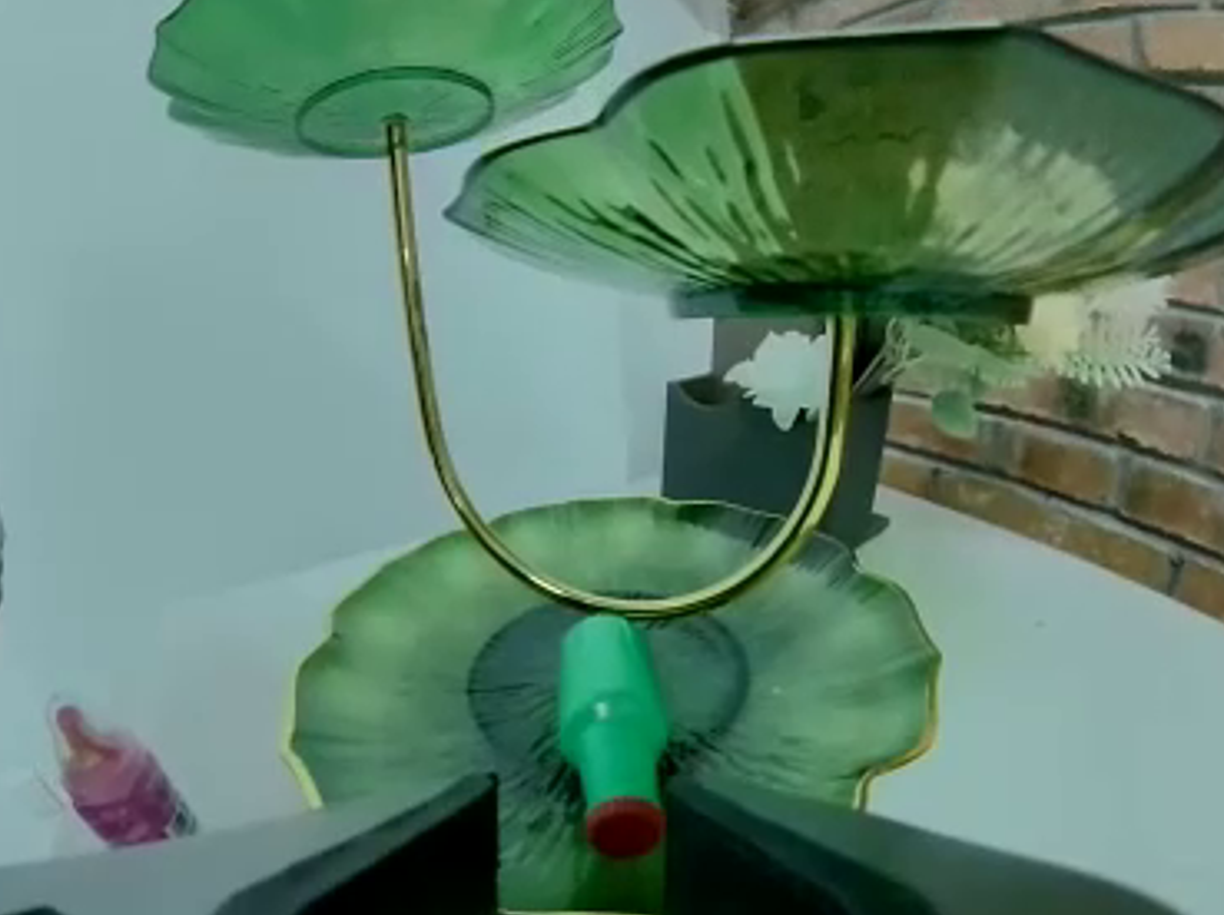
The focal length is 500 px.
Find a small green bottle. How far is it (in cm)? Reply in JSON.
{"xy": [605, 717], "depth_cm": 14.3}
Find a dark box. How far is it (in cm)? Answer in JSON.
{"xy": [738, 442], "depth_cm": 33.2}
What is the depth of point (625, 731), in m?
0.138
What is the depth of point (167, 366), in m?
0.489
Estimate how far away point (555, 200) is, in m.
0.078
